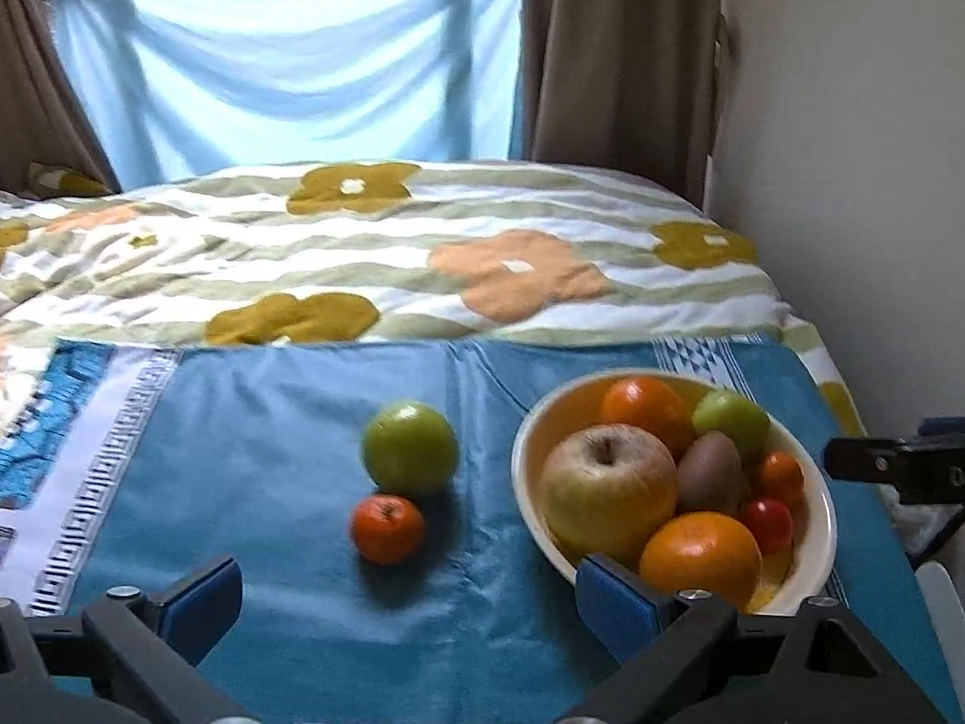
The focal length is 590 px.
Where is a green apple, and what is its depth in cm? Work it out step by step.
Location: (407, 440)
Edges: (361, 449), (458, 449)
Size in the image = 458 − 361 = 97 px
Actual size ≈ 5.5 cm
Distance = focal length × actual size / size in the image = 590 × 5.5 / 97 = 33.5 cm
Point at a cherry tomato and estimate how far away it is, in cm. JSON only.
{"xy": [766, 518], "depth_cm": 29.4}
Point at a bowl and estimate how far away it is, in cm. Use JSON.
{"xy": [569, 408], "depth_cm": 36.9}
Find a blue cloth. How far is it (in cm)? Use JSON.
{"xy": [380, 52], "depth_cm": 136.9}
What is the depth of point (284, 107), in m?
1.46
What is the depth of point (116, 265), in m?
1.00
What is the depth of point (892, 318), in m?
0.75
